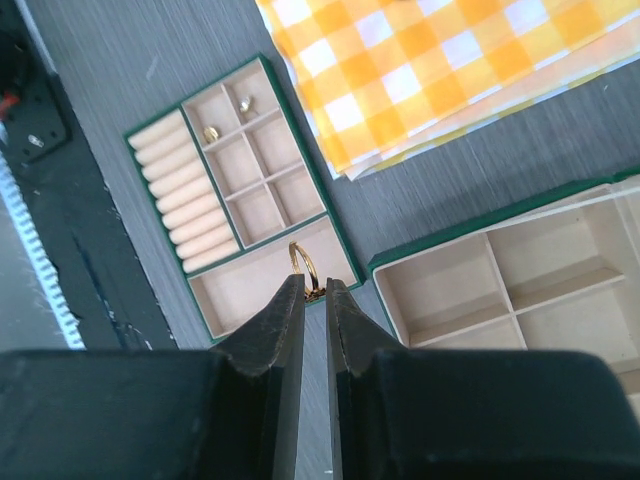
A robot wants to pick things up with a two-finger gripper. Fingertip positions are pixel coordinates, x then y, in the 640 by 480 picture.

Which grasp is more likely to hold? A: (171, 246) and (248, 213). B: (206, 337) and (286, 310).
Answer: A

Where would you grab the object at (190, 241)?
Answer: [[241, 178], [257, 205]]

